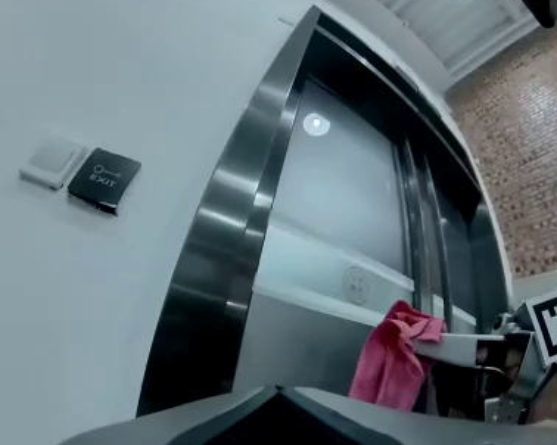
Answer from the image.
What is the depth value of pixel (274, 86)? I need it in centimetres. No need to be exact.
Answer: 54
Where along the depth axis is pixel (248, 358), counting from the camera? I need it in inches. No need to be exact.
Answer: 17
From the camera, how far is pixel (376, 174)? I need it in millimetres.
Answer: 1063
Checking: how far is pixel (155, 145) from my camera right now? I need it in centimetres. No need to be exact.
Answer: 36
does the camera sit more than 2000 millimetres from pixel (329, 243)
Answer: no
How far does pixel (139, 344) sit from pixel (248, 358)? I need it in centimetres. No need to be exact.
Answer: 28
